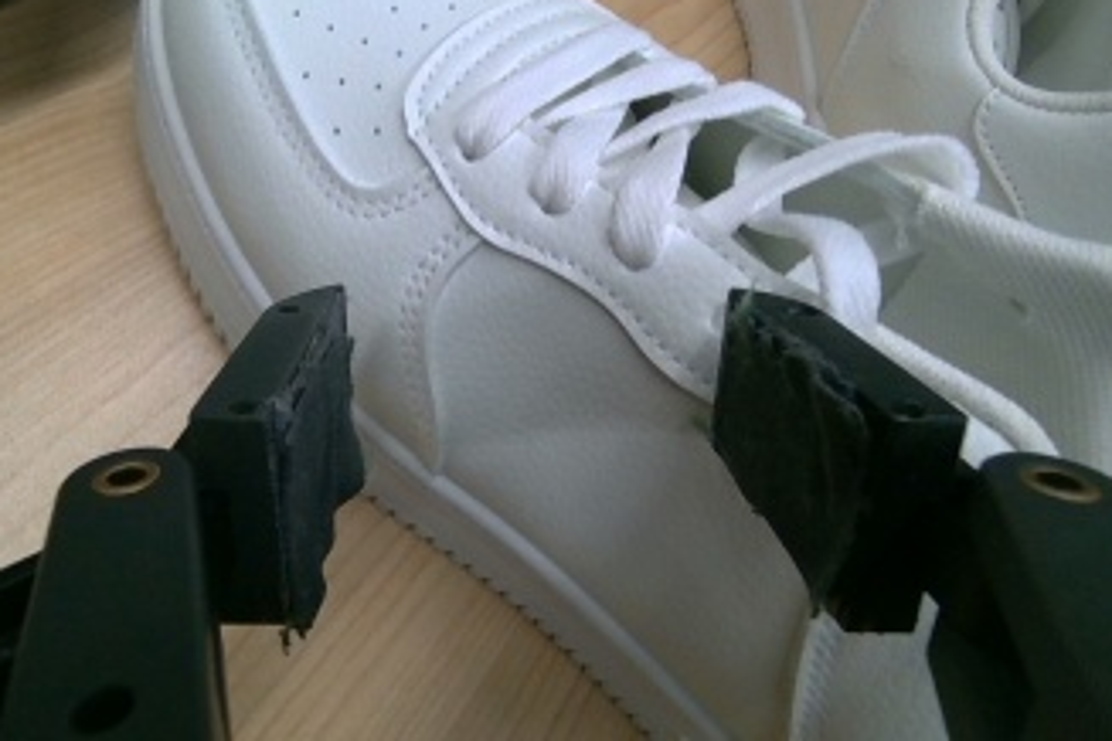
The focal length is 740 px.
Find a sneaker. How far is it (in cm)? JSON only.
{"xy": [433, 141], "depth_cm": 12.6}
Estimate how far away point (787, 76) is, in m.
0.252
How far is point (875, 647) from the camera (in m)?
0.089
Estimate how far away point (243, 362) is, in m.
0.085
